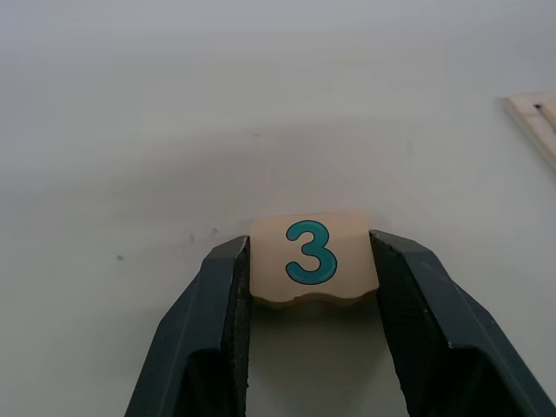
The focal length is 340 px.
**How far away does the spot at pixel [523, 126] sit from the point where this was shot?
[A] 79mm
[B] 132mm**
B

**does the camera sit more than 60mm from the spot at pixel [512, 149]
[A] Yes
[B] No**
A

**Checking: how far is the spot at pixel [408, 392] from my camera right now?
[A] 142mm
[B] 100mm
[C] 71mm**
C

**Looking at this photo, what's the depth of the spot at pixel [319, 264]?
[A] 90mm
[B] 20mm
[C] 42mm**
A

**How far is the spot at pixel [162, 232] from me, looking through this camera?
[A] 107mm
[B] 179mm**
A

